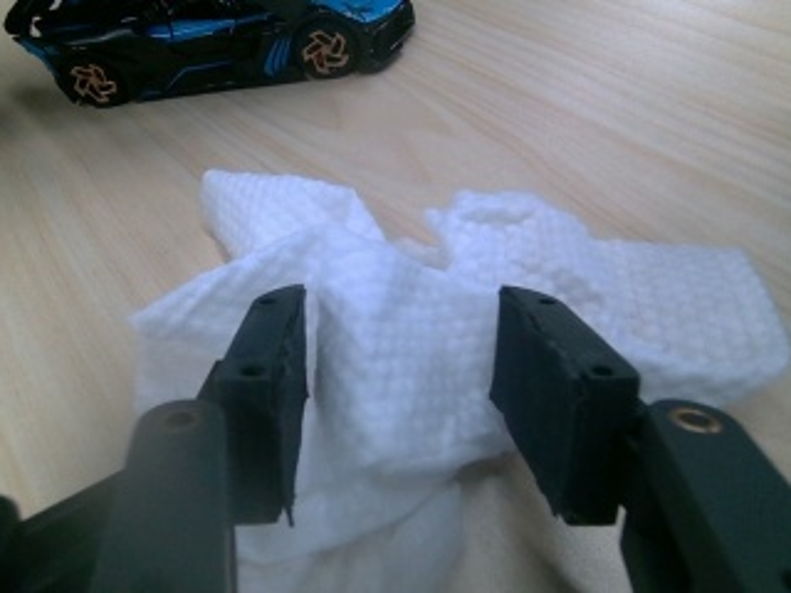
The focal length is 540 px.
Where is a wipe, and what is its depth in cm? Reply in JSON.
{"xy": [401, 334], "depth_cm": 8.7}
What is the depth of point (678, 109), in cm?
16.5
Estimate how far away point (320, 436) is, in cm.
8.5
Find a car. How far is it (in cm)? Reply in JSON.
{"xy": [203, 43], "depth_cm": 19.3}
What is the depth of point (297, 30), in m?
0.189
